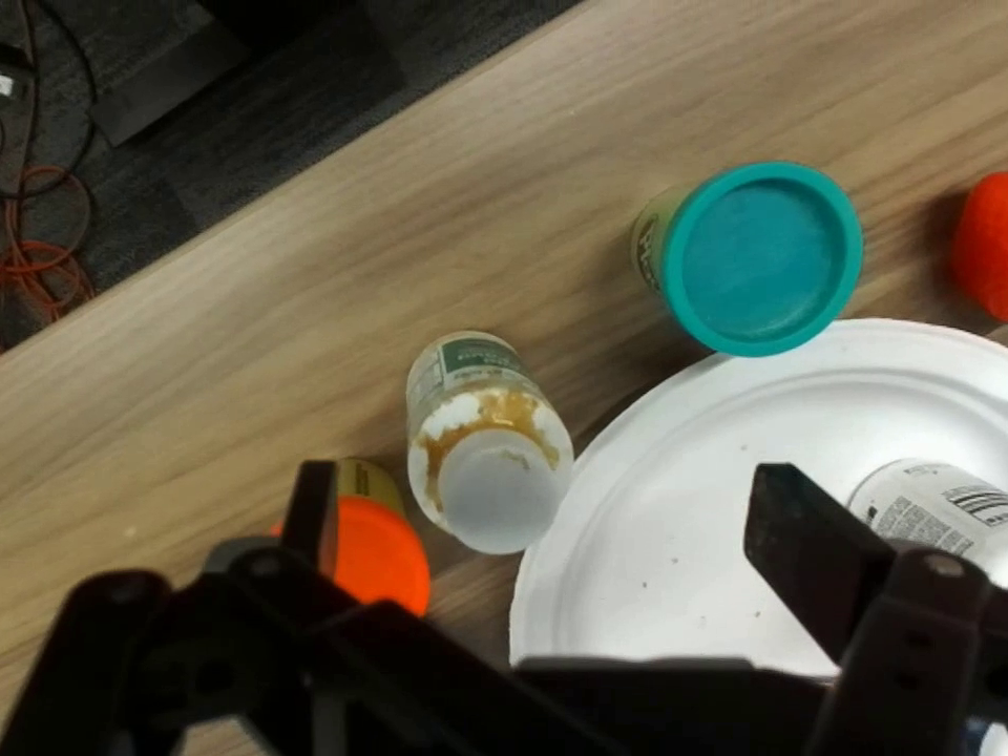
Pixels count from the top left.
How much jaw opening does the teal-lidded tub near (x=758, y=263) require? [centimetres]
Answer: 5.2 centimetres.
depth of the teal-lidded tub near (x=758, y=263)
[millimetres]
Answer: 206 millimetres.
